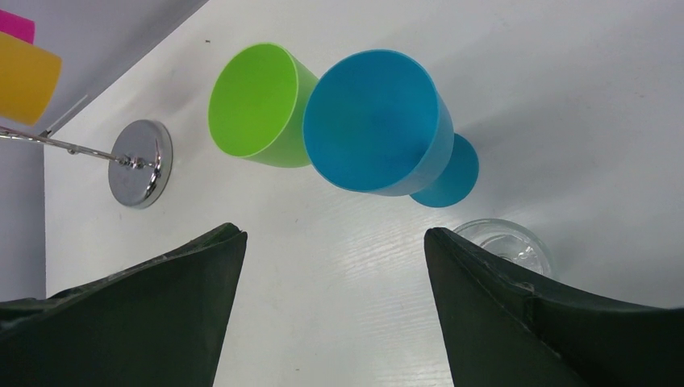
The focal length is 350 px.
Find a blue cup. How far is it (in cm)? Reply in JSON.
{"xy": [385, 148], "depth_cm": 27.3}
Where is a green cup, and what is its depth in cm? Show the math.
Position in the image: (264, 85)
Edges: (257, 161), (267, 43)
Apparent span = sqrt((267 - 257)^2 + (161 - 43)^2) = 118 px
Real span: about 8.4 cm
Depth = focal length * real span / apparent span = 350 * 8.4 / 118 = 24.9 cm
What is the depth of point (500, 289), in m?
0.083
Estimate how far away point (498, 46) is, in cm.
32.3
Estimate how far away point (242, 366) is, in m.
0.420
